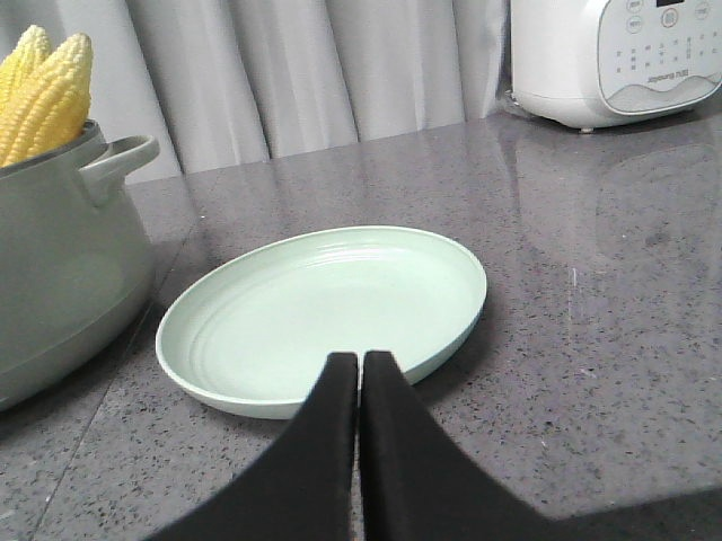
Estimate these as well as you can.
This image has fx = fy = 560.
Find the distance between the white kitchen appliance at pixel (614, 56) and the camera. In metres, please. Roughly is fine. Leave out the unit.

0.58

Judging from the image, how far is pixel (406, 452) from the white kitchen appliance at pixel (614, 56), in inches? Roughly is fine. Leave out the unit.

24

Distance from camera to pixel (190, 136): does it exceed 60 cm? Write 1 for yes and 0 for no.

1

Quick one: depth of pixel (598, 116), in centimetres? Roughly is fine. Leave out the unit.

61

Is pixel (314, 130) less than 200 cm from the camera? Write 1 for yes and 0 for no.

1

